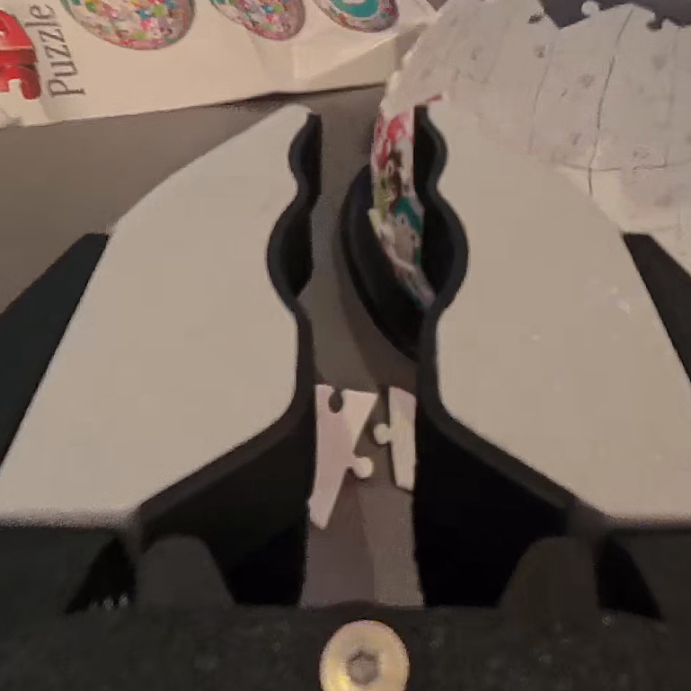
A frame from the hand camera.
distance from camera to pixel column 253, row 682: 5.6 centimetres
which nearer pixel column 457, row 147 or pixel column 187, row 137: pixel column 457, row 147
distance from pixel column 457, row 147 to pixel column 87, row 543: 7.2 centimetres
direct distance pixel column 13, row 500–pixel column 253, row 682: 2.8 centimetres
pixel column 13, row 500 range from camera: 7.0 centimetres
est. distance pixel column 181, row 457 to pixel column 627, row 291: 5.3 centimetres
